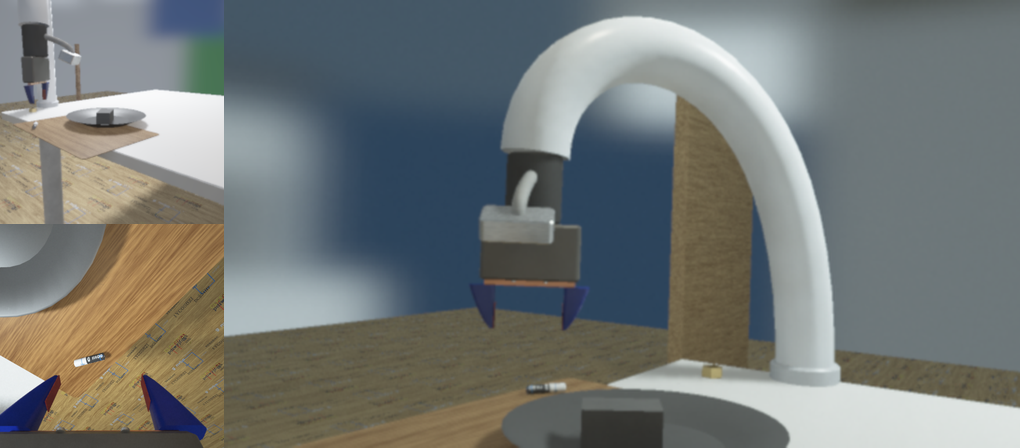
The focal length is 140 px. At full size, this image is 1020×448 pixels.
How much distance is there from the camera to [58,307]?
177mm

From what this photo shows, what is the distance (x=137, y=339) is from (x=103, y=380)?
904 millimetres

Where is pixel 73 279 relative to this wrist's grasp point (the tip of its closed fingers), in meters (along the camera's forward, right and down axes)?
(0.017, -0.029, -0.098)

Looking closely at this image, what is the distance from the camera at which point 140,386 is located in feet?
3.47

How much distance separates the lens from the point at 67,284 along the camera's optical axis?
14.6 cm

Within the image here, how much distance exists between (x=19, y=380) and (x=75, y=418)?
1.17 metres

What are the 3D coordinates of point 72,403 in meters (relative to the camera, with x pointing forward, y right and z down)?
(1.123, -0.319, 0.543)

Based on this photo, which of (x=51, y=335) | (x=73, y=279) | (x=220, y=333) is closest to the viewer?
(x=73, y=279)

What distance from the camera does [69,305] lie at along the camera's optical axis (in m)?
0.18

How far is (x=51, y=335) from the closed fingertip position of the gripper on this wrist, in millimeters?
106

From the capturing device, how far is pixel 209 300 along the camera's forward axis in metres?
0.81

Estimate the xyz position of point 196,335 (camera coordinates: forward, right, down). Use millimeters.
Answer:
(893, 536, -4)

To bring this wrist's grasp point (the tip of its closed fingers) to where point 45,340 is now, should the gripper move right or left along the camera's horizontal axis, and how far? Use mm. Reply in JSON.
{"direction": "left", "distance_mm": 83}

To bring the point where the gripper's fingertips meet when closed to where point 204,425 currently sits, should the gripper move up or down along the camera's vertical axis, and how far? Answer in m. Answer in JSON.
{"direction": "down", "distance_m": 0.752}

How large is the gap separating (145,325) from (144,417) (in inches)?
49.56

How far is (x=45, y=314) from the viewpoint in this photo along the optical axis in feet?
0.59

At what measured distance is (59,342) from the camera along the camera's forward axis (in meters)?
0.20

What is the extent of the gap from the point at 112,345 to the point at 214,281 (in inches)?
33.57

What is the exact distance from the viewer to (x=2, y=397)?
239mm

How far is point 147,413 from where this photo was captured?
46.44 inches

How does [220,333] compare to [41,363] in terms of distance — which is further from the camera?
[220,333]

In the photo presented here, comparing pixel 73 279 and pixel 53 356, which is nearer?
pixel 73 279

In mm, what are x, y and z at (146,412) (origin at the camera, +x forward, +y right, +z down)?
(1174, 290, 641)

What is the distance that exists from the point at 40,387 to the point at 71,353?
3.77 inches

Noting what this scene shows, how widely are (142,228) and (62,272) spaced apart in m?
0.09

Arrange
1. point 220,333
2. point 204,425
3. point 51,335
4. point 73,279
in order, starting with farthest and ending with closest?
point 204,425 > point 220,333 > point 51,335 > point 73,279

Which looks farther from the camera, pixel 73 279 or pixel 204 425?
pixel 204 425
